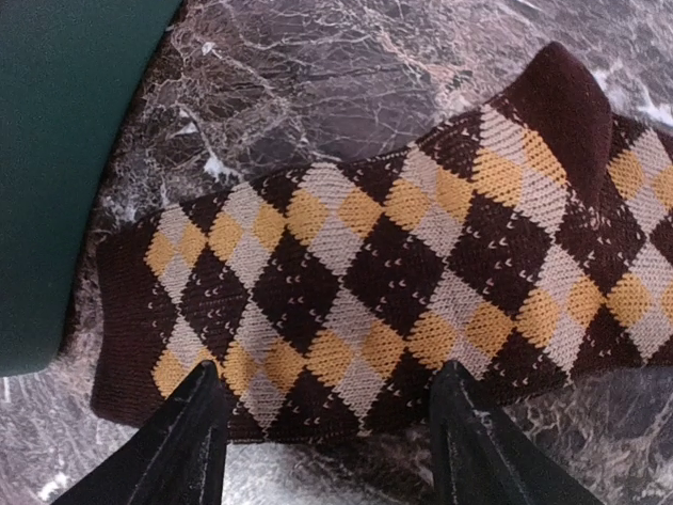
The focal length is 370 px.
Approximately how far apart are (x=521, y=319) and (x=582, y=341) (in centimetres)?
2.1

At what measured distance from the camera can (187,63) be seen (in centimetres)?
13.6

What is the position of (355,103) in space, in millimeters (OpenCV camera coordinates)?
(7, -49, 114)

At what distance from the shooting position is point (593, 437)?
0.081 meters

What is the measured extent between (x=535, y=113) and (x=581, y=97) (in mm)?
14

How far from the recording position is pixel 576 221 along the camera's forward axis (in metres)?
0.081

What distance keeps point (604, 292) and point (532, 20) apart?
3.97 inches

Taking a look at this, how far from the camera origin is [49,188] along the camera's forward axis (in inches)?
4.04

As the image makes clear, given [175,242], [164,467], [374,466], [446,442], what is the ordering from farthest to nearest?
[175,242], [374,466], [446,442], [164,467]

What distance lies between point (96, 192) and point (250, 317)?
91 mm

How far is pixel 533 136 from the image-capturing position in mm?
84

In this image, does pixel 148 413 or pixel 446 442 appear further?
pixel 148 413

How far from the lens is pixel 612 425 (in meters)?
0.080

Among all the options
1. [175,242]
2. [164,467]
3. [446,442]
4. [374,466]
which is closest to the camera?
[164,467]

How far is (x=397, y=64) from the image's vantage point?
0.114m

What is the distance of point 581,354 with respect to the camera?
0.270ft

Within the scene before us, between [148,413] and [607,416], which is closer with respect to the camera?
[607,416]

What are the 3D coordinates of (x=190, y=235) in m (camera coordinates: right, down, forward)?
(-0.048, -0.006, 0.113)

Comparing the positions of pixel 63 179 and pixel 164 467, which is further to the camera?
pixel 63 179

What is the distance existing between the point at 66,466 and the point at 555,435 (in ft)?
0.643

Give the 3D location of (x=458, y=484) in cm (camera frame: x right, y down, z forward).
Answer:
(2.6, 4.9, 6.4)

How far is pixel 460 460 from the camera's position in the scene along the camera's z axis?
0.210 ft

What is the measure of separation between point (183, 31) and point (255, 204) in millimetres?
107
